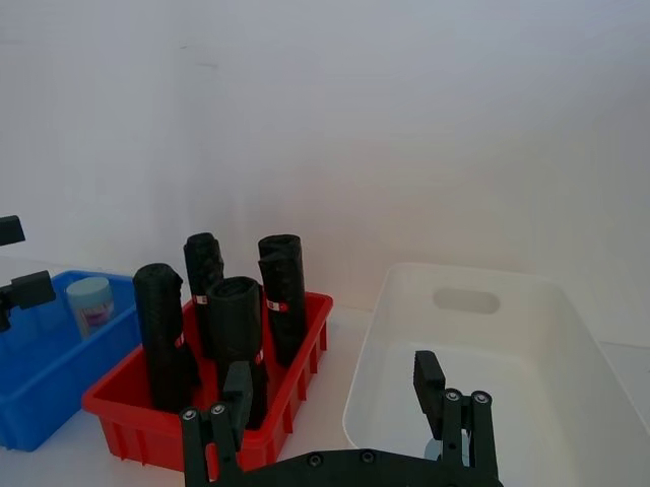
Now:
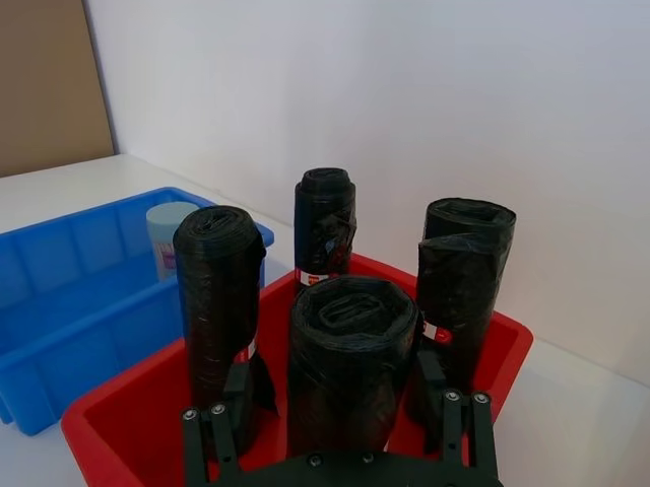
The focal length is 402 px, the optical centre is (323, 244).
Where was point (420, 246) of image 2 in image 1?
[259, 262]
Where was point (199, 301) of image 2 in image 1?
[153, 314]
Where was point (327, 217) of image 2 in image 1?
[206, 260]
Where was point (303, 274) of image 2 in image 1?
[198, 297]
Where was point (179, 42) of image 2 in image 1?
[44, 155]
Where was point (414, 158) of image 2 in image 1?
[250, 216]
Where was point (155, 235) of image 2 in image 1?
[77, 304]
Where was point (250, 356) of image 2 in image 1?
[182, 342]
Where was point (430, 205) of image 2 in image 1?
[259, 242]
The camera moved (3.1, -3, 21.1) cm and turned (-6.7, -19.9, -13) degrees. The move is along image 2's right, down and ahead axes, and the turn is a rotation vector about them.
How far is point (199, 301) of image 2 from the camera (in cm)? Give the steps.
Same point in image 1: (153, 314)
Lens distortion: small
Corrected for the turn = (153, 314) rotated by (6.7, 19.9, 13) degrees = (297, 241)
Parallax in x = 297 − 199 = 98 px
Pixels from centre = 297 − 323 = -26 px
Depth = (focal length × move right − pixels from centre × move ahead) ÷ parallax = (402 × 3.1 − (-26) × 21.1) ÷ 98 = (1246.2 − (-548.6)) ÷ 98 = 1794.8 ÷ 98 = 18.3 cm
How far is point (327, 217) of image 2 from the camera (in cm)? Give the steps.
Same point in image 1: (206, 260)
Lens distortion: small
Corrected for the turn = (206, 260) rotated by (6.7, 19.9, 13) degrees = (352, 203)
Parallax in x = 352 − 327 = 25 px
Pixels from centre = 352 − 323 = 29 px
Depth = (focal length × move right − pixels from centre × move ahead) ÷ parallax = (402 × 3.1 − 29 × 21.1) ÷ 25 = (1246.2 − 611.9) ÷ 25 = 634.3 ÷ 25 = 25.4 cm
